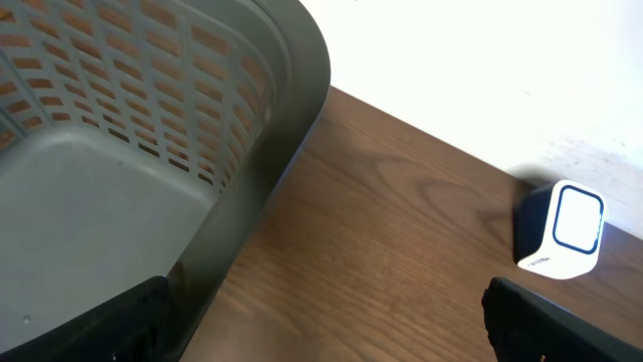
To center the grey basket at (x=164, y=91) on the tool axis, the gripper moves 0.126 m left and 0.024 m up.
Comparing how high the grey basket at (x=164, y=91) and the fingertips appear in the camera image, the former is higher.
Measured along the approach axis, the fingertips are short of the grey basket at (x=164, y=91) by 0.190 m.
